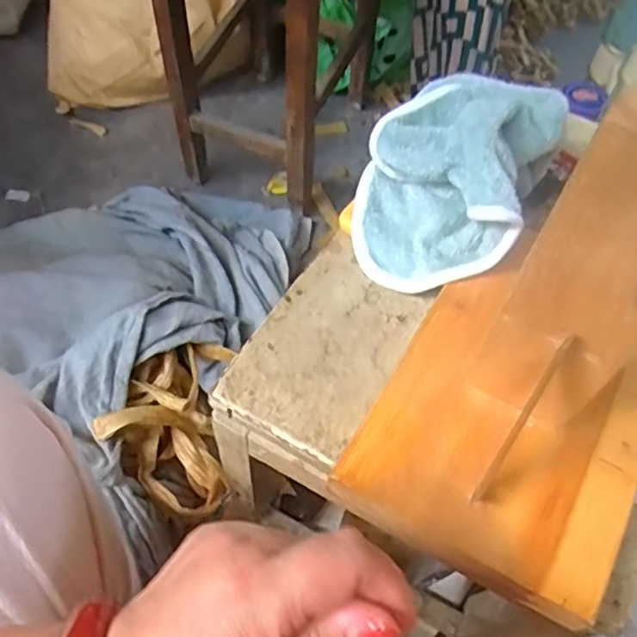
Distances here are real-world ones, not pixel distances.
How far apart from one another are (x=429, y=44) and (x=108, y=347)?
0.634 meters

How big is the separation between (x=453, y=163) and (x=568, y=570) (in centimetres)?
23.6

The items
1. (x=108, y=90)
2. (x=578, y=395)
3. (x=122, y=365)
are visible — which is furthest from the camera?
(x=108, y=90)

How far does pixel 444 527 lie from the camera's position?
318mm

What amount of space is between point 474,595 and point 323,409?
0.315 metres

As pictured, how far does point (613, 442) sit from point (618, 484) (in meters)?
0.023

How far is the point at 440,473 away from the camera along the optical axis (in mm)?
327

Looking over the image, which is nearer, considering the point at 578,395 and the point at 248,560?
the point at 248,560

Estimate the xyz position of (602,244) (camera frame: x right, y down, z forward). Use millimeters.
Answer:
(102, -27, 230)

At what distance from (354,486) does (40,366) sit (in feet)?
1.873

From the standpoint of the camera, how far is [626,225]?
0.218 m

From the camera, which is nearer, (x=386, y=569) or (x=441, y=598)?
(x=386, y=569)

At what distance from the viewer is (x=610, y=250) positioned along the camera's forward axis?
23.1 centimetres

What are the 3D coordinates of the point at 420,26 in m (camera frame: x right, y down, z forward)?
(0.154, -0.441, 0.973)

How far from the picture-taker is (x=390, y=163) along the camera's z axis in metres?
0.416

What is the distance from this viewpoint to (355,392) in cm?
38.3

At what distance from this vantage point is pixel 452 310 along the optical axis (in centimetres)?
38.3

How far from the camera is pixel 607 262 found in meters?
0.235

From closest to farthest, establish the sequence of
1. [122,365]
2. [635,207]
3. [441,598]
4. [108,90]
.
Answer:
1. [635,207]
2. [441,598]
3. [122,365]
4. [108,90]

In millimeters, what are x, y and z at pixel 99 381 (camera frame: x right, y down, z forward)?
(-261, 75, 768)

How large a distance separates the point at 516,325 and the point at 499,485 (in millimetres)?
90

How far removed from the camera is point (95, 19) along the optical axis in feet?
3.557

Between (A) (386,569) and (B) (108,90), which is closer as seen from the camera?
(A) (386,569)
